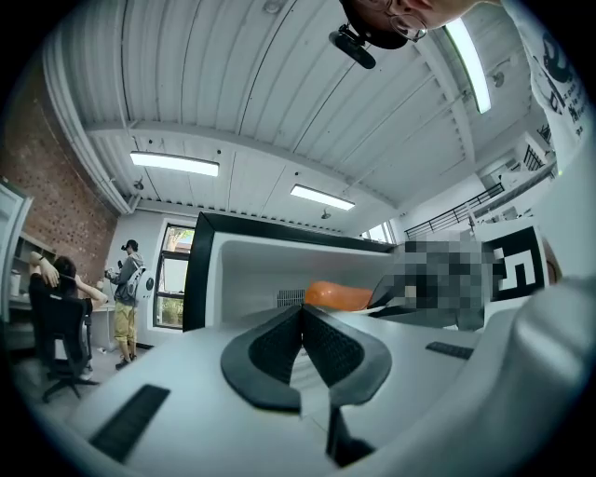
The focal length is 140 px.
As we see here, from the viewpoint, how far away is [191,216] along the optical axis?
2615 millimetres

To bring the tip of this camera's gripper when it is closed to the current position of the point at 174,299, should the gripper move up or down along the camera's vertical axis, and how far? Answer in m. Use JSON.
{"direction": "down", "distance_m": 1.278}

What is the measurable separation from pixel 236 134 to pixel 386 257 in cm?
193.7

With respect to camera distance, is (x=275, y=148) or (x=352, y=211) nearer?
(x=275, y=148)

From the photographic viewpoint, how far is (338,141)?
1592mm

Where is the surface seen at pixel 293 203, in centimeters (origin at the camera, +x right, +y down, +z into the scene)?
(-11.5, -69.9, 286.4)

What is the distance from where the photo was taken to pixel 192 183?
1.982m

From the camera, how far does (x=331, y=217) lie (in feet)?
11.606

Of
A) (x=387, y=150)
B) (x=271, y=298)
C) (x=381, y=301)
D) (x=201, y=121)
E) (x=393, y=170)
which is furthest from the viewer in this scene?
(x=393, y=170)

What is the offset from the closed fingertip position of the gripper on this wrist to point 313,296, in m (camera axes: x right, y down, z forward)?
(0.008, 0.017, 0.047)

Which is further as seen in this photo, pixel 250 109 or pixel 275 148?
pixel 275 148

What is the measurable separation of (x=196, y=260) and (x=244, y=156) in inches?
80.72

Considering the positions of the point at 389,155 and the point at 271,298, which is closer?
the point at 271,298

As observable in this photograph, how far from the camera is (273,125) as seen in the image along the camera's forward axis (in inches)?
53.55

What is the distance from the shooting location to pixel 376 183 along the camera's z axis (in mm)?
2342

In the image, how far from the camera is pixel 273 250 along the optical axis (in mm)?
184

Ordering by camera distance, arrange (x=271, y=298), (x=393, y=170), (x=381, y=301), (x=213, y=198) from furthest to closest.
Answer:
(x=213, y=198) > (x=393, y=170) > (x=271, y=298) > (x=381, y=301)

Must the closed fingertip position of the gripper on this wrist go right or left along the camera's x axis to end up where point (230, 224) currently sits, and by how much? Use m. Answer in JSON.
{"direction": "left", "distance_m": 0.084}

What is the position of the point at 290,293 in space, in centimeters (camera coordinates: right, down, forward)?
(-2.4, 14.7, 34.7)

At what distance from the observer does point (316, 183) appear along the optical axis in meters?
2.316

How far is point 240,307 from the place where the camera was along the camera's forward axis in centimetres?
27.6

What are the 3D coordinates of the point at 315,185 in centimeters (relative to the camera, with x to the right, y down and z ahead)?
(27.9, -90.5, 238.1)

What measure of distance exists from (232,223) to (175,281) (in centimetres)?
351.6

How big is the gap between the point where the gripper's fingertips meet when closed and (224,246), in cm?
10.4

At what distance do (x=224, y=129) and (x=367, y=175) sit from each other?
88.15 inches

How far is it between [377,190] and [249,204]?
263.6 centimetres

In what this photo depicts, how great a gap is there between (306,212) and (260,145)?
1.941 meters
